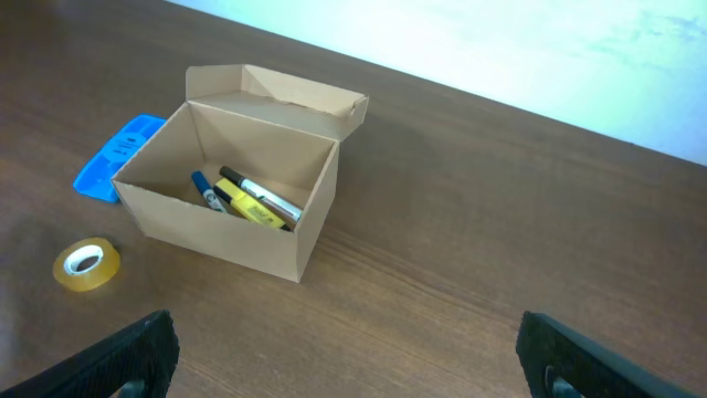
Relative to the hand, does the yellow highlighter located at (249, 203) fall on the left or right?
That's left.
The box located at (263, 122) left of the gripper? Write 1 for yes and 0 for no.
1
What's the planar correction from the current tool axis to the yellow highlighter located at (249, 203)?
The gripper should go 12.8 centimetres to the left and 12.1 centimetres down.
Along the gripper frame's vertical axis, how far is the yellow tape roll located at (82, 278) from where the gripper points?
The up/down move of the end effector in its own frame that lines it up with the yellow tape roll located at (82, 278) is 15.5 centimetres down.
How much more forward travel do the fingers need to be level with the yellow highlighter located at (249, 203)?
Roughly 32.9 centimetres.
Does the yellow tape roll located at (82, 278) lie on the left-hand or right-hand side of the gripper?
Confirmed: left.
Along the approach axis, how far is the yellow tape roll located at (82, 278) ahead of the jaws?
Estimated 22.4 centimetres.
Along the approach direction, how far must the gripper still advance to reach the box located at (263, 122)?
Roughly 34.2 centimetres ahead of the tips.
